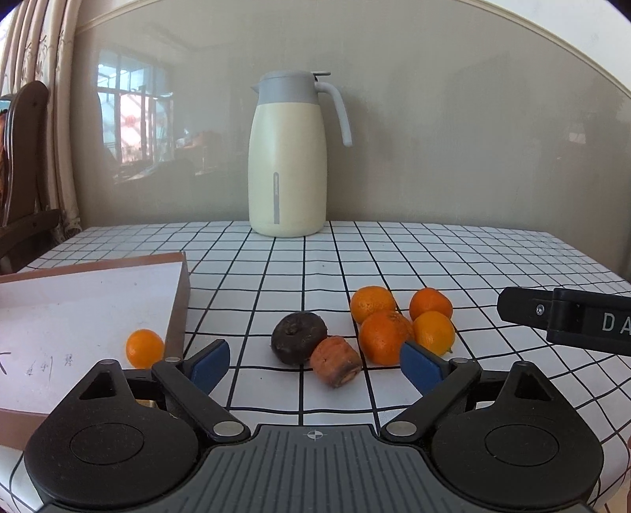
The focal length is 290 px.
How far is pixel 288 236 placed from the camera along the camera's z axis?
1.526 feet

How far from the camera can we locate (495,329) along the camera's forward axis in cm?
24.6

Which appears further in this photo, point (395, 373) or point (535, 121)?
point (535, 121)

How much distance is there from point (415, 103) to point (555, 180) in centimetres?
43.2

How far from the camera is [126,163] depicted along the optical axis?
529 mm

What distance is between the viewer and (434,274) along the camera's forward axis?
1.170 ft

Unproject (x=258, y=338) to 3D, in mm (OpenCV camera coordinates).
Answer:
(-48, 55, 239)

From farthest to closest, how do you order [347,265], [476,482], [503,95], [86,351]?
[503,95], [347,265], [86,351], [476,482]

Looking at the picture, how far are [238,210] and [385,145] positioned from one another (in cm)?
32.4

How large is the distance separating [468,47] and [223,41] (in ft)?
1.69

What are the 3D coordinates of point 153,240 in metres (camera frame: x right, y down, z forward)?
(-0.284, -0.057, 0.460)

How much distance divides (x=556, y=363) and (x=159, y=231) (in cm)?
62.0

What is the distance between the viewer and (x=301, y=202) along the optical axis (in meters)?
0.45

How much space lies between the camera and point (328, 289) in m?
0.32

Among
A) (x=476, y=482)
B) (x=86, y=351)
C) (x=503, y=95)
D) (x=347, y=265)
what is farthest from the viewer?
(x=503, y=95)

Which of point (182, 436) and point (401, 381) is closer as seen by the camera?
point (182, 436)

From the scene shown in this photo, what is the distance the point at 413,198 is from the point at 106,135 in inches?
27.81

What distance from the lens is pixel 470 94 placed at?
1.578ft

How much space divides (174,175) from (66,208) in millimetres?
317

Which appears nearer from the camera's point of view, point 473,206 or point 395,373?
point 395,373

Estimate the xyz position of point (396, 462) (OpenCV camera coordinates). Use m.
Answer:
(0.016, 0.038, 0.049)

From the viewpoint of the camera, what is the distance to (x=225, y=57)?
452mm

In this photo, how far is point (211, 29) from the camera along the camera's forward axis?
0.42 metres
